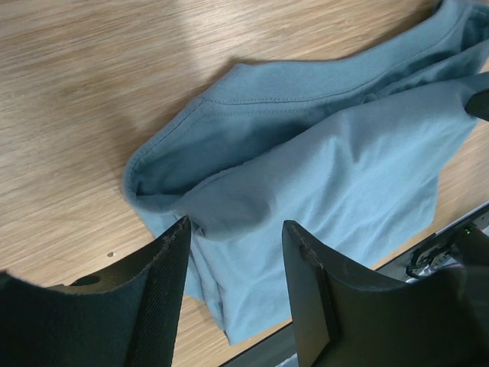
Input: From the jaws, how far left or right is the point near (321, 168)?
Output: About 4.8 centimetres to the right.
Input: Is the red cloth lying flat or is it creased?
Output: The cloth is blue-grey rather than red, and it is folded and creased.
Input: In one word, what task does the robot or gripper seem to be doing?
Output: Folding
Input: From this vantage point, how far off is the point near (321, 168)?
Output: Depth: 17.6 centimetres.
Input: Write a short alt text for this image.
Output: Black grippers handling blue-grey fabric on a wooden surface
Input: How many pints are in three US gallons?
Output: 24 pints
